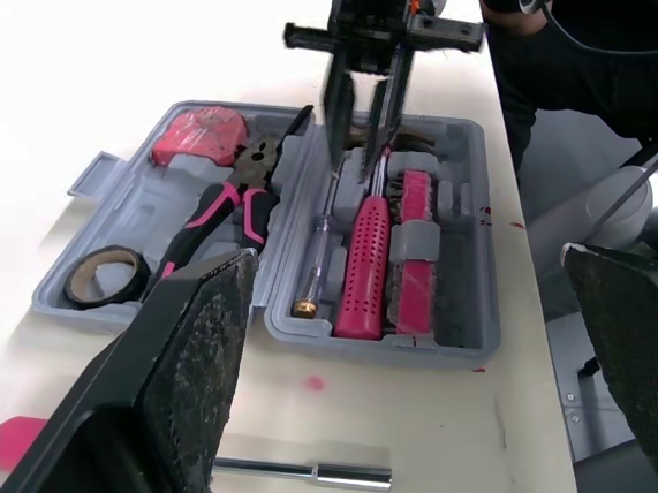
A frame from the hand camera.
**Question:** Depth to the grey tool case, please. (Unit: centimetres)
**Answer:** 26.7

**Question:** how wide would u say the pink perforated handle is
(Unit: centimetres)
**Answer:** 2.1

**Question:** If you measured from the camera, would the pink tape measure or the black tape roll be closer?
**Answer:** black tape roll

**Question:** What is the direct line distance between the black tape roll and the pink bar in centimetres?
**Answer:** 17.0

